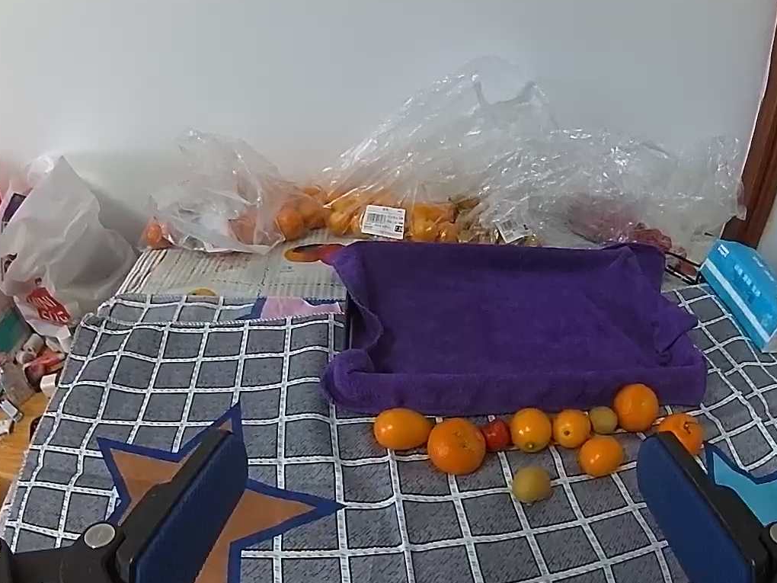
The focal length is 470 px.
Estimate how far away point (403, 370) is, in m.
0.393
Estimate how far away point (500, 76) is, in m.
0.573
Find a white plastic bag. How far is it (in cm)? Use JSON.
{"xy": [55, 245], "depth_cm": 44.4}
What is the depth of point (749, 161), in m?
0.672
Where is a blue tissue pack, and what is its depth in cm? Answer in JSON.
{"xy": [756, 305], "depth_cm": 46.0}
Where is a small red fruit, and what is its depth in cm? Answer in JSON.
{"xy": [494, 434], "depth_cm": 33.2}
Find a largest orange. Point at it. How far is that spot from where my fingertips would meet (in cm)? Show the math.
Where the fingertips would meet: at (442, 423), depth ≈ 13.1 cm
Largest orange: at (455, 445), depth ≈ 31.1 cm
Ahead = object depth - fingertip depth = 31.1 - 13.1 = 18.0 cm
Right of the fingertips ≈ 0.9 cm
Down from the fingertips ≈ 6.4 cm
Distance = √(ahead² + right² + down²) = √(18.0² + 0.9² + 6.4²) = 19.1 cm
